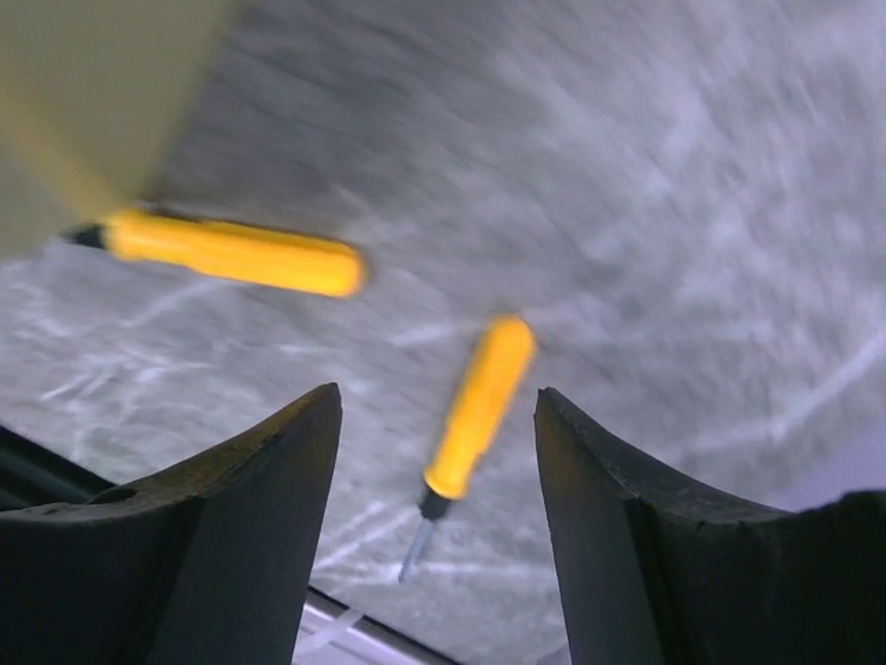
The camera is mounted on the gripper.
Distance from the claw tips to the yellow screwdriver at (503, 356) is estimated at 7 cm.
